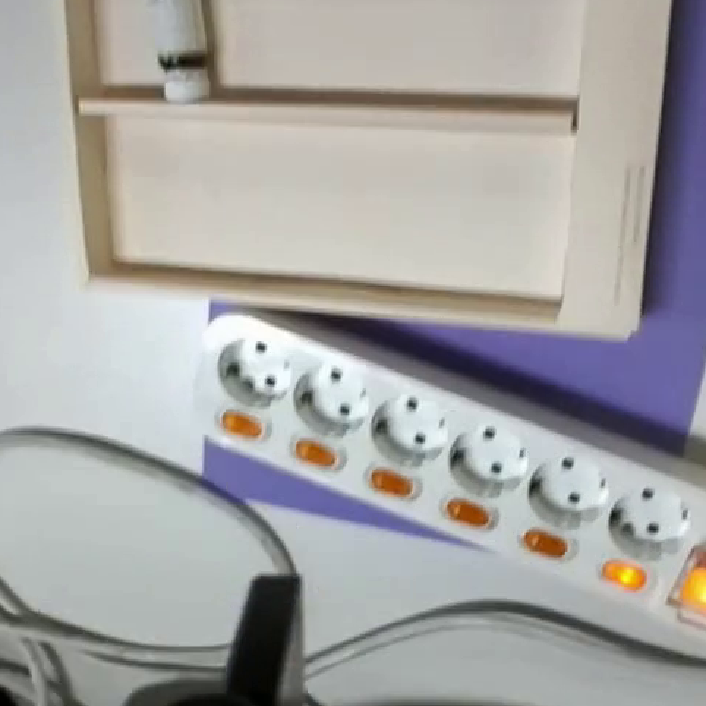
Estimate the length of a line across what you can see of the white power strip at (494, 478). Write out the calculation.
True size: about 7.7 cm
Opposite edges: (471, 543), (523, 401)
Apparent size = sqrt((523 - 471)^2 + (543 - 401)^2) = 151 px
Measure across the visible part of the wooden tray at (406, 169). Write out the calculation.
True size: about 28.4 cm
Opposite edges: (78, 151), (655, 151)
Apparent size = 655 - 78 = 577 px
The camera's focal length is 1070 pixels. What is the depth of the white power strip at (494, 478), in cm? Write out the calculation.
Distance = focal length * true size / apparent size = 1070 * 7.7 / 151 = 54.6 cm
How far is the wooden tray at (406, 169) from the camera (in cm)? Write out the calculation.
Distance = focal length * true size / apparent size = 1070 * 28.4 / 577 = 52.7 cm
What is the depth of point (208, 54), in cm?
51.7
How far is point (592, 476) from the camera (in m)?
0.53
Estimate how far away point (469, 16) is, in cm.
48.5
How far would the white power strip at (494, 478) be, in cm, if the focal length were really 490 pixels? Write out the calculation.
Distance = focal length * true size / apparent size = 490 * 7.7 / 151 = 25.0 cm
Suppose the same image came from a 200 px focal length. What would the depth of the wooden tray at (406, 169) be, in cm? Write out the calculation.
Distance = focal length * true size / apparent size = 200 * 28.4 / 577 = 9.8 cm
